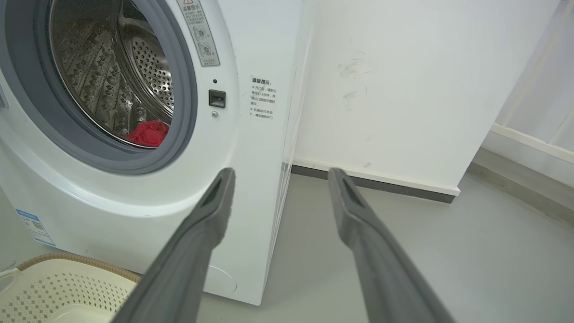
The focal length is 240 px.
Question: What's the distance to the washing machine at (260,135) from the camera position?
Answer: 309 mm

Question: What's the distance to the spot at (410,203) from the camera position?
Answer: 968 mm

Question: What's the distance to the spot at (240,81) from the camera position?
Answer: 278 mm

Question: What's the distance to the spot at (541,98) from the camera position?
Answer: 1133 mm

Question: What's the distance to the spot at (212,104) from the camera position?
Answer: 316 mm

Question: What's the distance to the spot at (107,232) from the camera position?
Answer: 477 mm

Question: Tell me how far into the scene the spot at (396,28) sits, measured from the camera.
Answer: 743 mm

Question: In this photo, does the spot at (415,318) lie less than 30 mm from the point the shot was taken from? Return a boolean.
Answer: false

